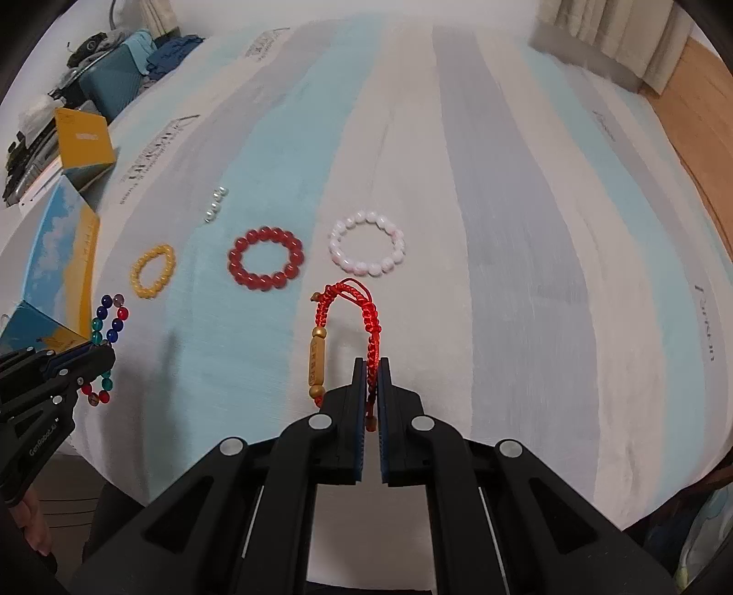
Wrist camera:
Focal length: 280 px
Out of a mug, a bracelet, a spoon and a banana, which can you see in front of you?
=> Bracelet
Distance of pixel column 222, row 227 from the lens? Write numbers in words.
=> two hundred seventy-one millimetres
Quick one: depth of the striped bed at column 504, row 229? Write numbers in words.
=> two hundred seventy-seven millimetres
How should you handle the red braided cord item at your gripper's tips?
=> Hold it gently but securely and avoid tugging, so the cord doesn't slip or snag.
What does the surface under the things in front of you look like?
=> It is covered with fabric that has wide stripes in pale blue, grey and off-white.
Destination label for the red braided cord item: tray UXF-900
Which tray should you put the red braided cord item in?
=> The red braided cord item should go in tray UXF-900.
distance from the striped bed at column 504, row 229 to pixel column 561, row 282? Write numbers in words.
=> eighty-six millimetres
